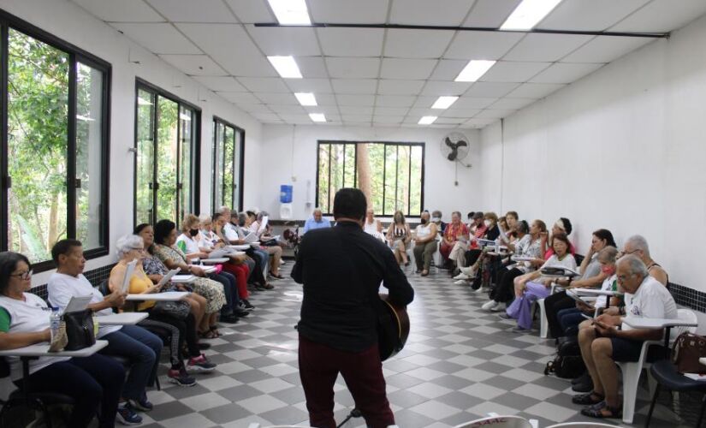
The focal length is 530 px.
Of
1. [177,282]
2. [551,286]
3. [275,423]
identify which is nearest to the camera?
[275,423]

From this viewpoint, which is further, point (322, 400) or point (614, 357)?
point (614, 357)

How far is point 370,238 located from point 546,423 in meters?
2.20

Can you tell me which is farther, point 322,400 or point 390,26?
point 390,26

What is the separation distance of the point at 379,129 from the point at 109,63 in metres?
8.52

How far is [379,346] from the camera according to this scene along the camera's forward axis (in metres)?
2.45

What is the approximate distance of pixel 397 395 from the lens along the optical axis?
412 centimetres

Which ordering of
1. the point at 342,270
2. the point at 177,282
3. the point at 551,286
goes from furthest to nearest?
the point at 551,286 > the point at 177,282 > the point at 342,270

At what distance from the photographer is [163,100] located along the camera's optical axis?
7.31 m

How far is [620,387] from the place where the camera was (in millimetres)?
4391

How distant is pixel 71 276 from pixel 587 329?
3.71 m

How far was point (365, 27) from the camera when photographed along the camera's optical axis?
5270 mm

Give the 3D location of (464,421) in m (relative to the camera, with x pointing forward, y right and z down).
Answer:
(3.59, 0.75, 1.39)

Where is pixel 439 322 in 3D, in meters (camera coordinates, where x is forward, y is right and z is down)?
(6.65, 1.08, 1.35)

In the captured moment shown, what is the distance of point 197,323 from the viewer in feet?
16.3

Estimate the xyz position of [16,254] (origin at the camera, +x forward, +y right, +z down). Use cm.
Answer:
(298, -188, 23)

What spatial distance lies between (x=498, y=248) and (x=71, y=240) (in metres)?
6.08

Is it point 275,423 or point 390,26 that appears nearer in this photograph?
point 275,423

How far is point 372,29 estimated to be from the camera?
5328 millimetres

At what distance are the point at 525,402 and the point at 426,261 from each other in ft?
22.8

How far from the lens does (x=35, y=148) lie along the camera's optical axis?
14.5ft

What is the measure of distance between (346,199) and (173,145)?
19.3 ft

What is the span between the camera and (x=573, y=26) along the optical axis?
507 cm
